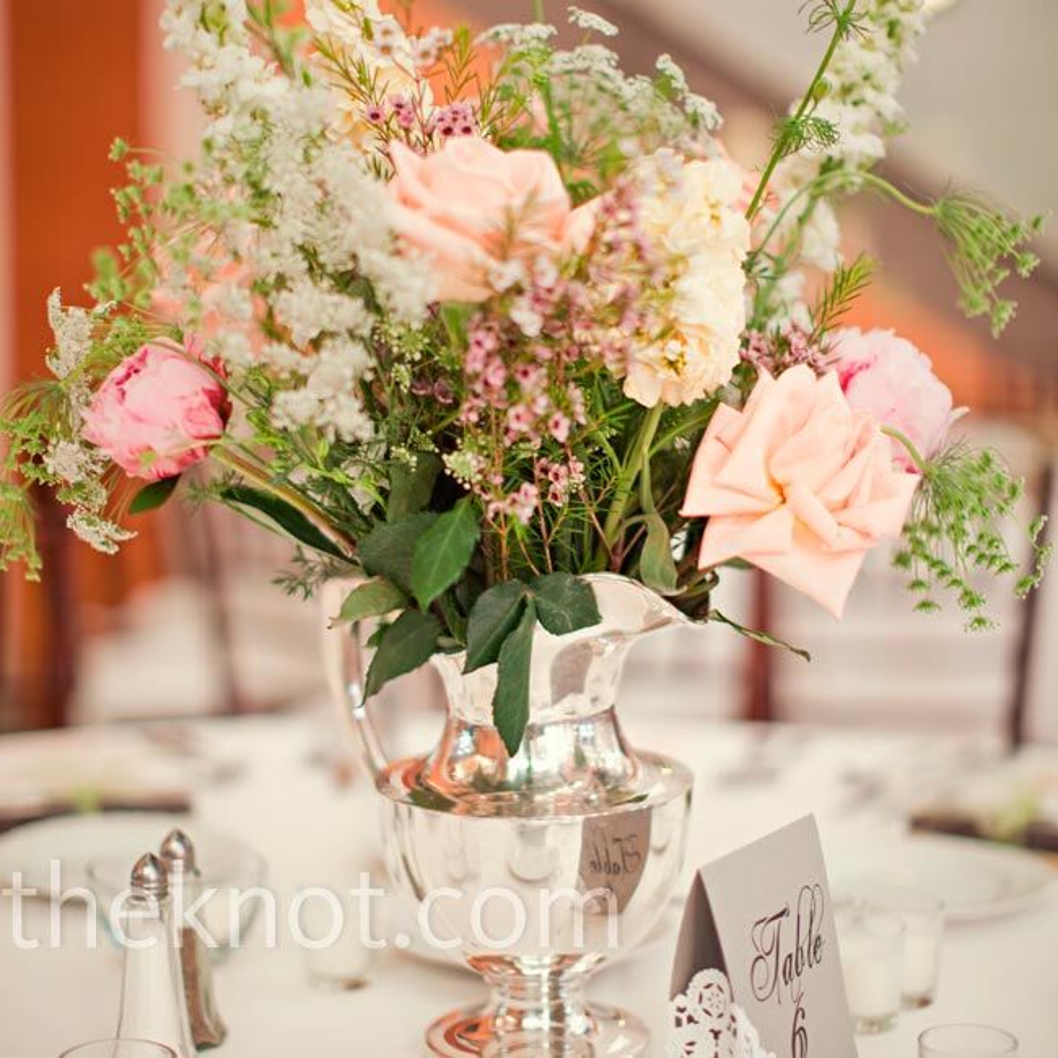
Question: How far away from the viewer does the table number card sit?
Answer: roughly 106.8 centimetres

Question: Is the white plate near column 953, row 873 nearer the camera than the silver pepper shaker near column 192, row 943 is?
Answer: no

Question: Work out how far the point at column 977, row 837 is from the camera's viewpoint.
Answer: roughly 152.3 centimetres

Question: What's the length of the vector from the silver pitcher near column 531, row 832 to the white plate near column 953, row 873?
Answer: roughly 41.8 centimetres

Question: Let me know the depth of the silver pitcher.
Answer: roughly 110.8 centimetres

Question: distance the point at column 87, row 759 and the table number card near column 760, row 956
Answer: roughly 77.3 centimetres

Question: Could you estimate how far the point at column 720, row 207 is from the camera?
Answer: roughly 104.0 centimetres

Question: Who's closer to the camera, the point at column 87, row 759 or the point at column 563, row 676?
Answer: the point at column 563, row 676

